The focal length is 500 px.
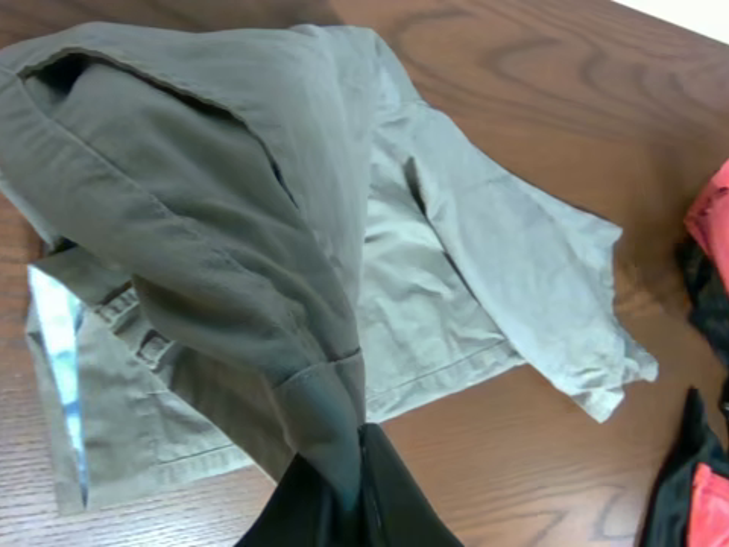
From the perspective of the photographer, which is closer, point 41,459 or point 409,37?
point 41,459

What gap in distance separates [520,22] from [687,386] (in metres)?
0.461

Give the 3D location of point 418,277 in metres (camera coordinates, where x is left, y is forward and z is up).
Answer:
(-0.044, 0.408, -0.003)

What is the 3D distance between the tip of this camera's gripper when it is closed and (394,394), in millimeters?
301

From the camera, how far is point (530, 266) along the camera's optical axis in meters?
0.434

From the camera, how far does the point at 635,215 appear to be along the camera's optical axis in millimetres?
564

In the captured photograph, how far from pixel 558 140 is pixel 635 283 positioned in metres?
0.187

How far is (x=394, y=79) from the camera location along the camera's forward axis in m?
0.388

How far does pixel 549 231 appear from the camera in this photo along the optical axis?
17.57 inches

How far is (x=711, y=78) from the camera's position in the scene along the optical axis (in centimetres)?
66.5

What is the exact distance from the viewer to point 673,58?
62.2 centimetres

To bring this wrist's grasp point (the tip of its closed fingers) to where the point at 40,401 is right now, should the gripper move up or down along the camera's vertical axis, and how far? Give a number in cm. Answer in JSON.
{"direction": "down", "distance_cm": 4.0}

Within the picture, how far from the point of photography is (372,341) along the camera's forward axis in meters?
0.386

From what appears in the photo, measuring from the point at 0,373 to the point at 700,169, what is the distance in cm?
75.7

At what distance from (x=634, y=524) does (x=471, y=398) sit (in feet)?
0.896

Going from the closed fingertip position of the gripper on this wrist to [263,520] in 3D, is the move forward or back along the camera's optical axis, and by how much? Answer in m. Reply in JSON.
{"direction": "back", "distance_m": 0.034}

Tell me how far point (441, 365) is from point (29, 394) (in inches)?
11.36

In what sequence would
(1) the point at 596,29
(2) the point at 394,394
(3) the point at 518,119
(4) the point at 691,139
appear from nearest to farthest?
(2) the point at 394,394
(3) the point at 518,119
(1) the point at 596,29
(4) the point at 691,139

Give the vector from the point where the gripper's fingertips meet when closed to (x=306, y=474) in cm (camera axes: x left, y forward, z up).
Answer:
(0.4, -2.2, 0.4)

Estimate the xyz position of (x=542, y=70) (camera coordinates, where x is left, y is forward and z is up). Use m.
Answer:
(-0.179, 0.500, 0.204)

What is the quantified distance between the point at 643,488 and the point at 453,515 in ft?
0.869

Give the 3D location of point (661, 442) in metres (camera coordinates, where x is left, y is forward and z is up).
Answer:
(-0.336, 0.567, -0.192)

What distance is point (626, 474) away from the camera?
0.533 m

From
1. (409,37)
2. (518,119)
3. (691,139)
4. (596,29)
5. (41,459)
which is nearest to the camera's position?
(41,459)

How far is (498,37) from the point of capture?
1.548ft

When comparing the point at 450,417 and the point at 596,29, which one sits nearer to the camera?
the point at 450,417

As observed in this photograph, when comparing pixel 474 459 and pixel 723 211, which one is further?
pixel 723 211
